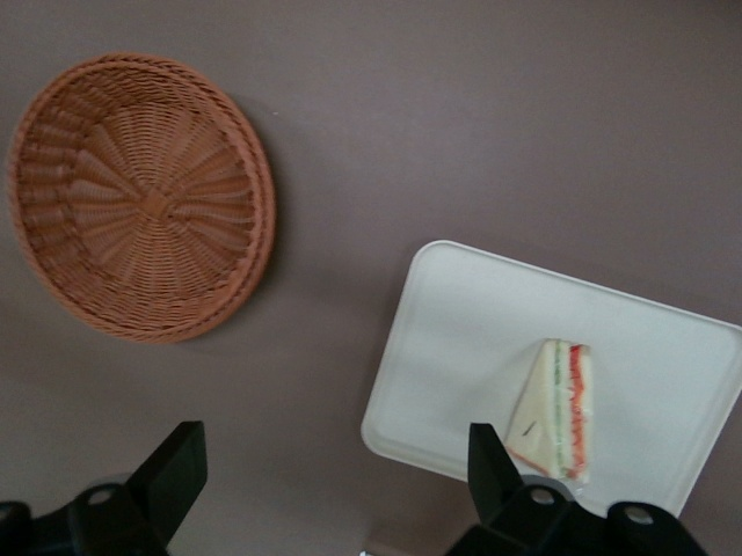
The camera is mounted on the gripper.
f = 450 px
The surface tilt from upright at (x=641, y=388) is 90 degrees.
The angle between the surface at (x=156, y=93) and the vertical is 31 degrees.
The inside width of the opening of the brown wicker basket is 272mm.
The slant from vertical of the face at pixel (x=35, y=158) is 31 degrees.
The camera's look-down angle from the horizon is 79 degrees.
